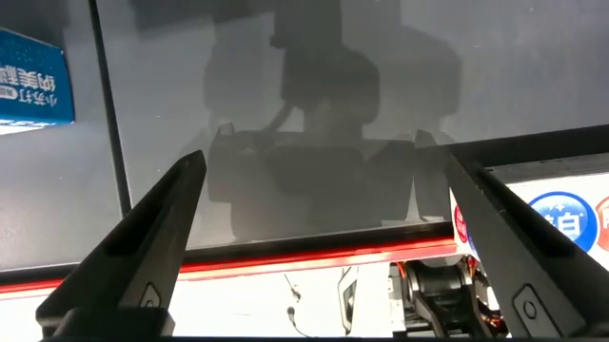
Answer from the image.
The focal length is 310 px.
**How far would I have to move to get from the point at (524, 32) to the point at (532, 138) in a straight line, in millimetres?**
About 51 mm.

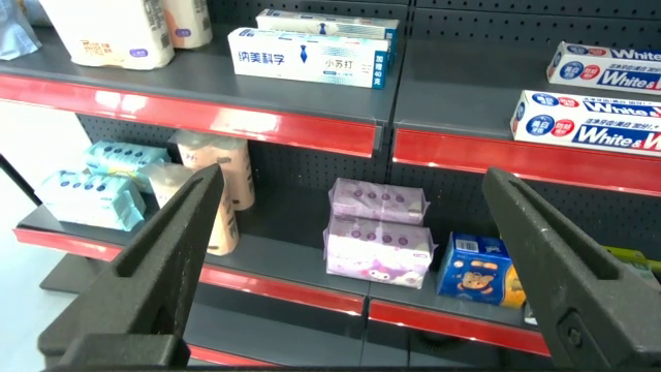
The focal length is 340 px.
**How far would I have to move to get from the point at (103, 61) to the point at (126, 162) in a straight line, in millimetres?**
About 373 mm.

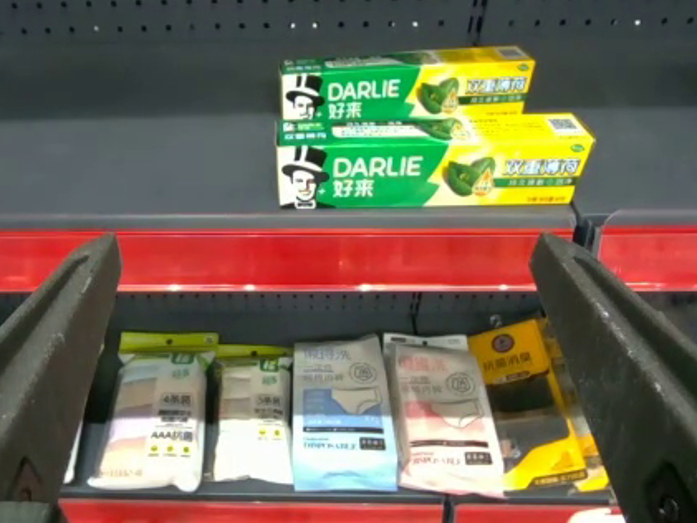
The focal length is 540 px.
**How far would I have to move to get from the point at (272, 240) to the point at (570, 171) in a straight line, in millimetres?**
About 183 mm.

